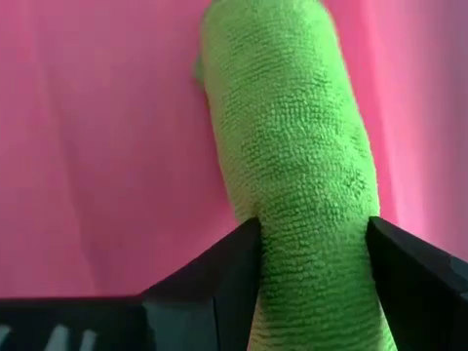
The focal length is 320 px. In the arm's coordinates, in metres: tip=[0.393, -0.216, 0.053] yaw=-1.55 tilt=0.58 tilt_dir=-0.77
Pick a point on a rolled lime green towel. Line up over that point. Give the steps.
Rolled lime green towel: at (292, 167)
Spot straight below the gripper: (312, 230)
Gap right in the image ≈ -0.012 m
Gap up in the image ≈ 0.021 m
Image right, in the arm's axes = (cos(yaw), sin(yaw)) = (cos(-1.55), sin(-1.55)) = (0.021, -1.000)
Image up, in the arm's axes = (-sin(yaw), cos(yaw)) = (1.000, 0.021)
Move = gap right × image right + gap up × image up = -0.012 × (0.021, -1.000) + 0.021 × (1.000, 0.021) = (0.021, 0.012) m
Goal = tip + move = (0.393, -0.216) + (0.021, 0.012) = (0.414, -0.204) m
Distance to move = √(0.021² + 0.012²) = 0.024 m
Lined up before the move (within 0.02 m)? 0.024 ≥ 0.02, so no
